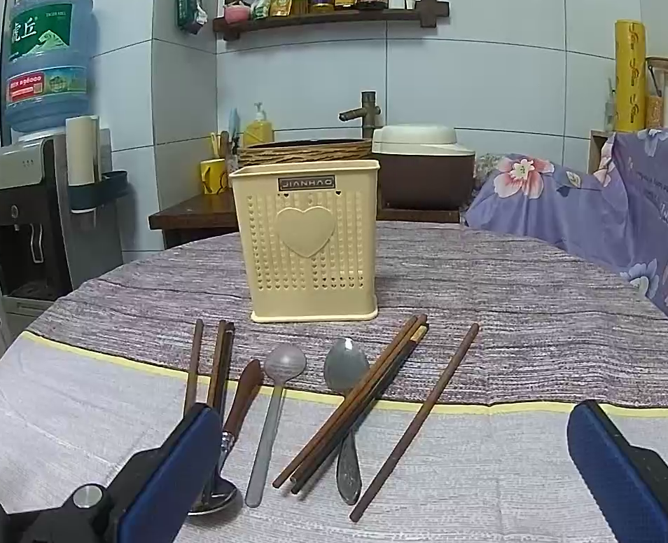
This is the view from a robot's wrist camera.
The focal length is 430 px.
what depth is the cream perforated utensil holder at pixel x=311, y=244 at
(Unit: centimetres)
It's about 41.8 centimetres away.
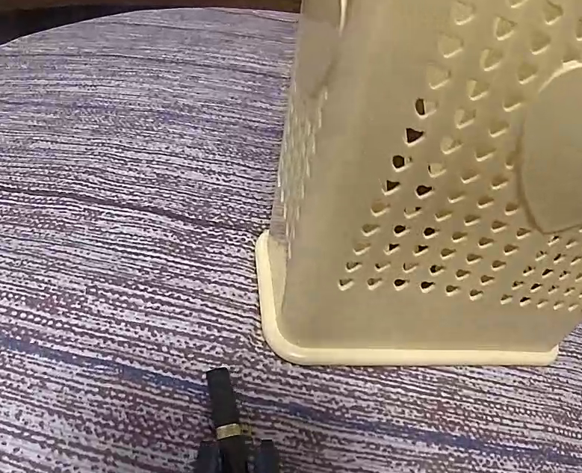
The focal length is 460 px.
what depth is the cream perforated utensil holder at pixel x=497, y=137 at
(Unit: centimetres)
It's about 9.2 centimetres away.
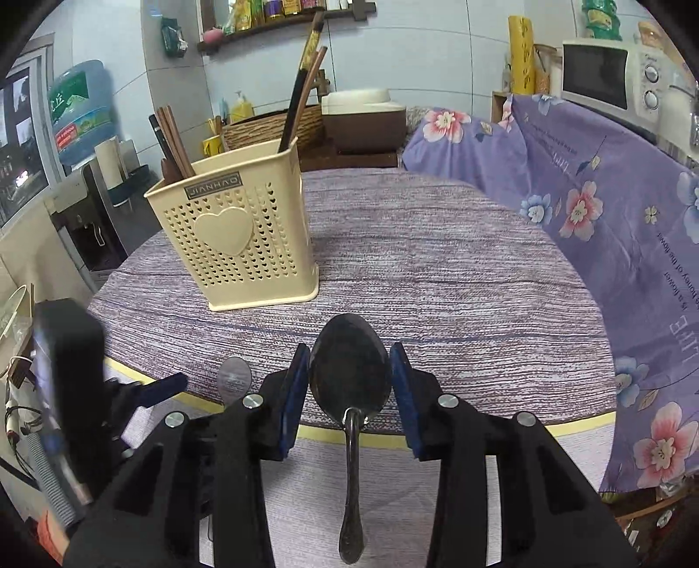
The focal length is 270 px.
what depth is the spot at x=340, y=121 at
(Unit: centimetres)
It's about 62.0 centimetres away.
